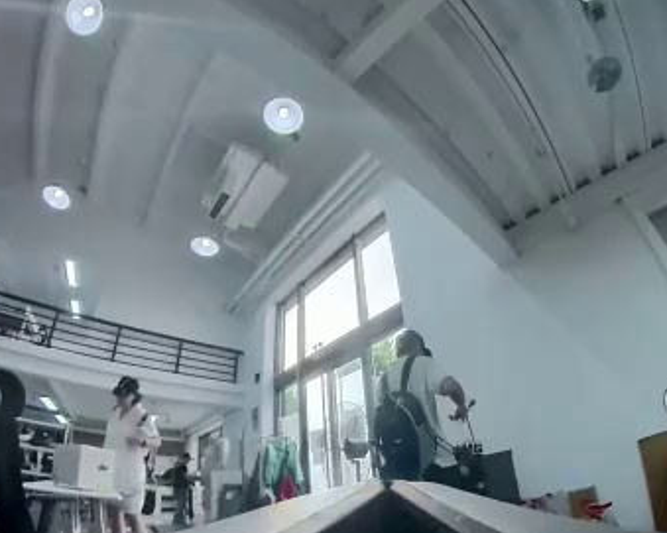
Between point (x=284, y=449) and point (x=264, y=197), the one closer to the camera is point (x=284, y=449).
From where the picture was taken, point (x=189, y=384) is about 21.3 feet away.
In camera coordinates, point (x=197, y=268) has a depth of 26.5 feet.
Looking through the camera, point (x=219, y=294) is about 26.7 feet away.
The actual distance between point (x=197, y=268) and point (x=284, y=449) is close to 17.8 feet.
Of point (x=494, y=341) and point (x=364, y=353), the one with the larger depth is point (x=364, y=353).
